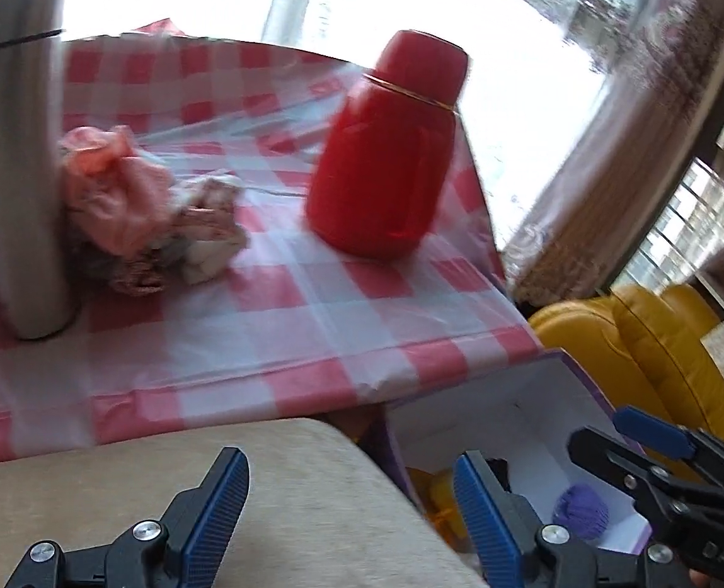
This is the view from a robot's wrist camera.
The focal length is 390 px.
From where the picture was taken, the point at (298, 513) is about 17.1 centimeters away.
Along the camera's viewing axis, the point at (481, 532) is 8.2 centimeters out.
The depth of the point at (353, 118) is 33.4 centimeters.
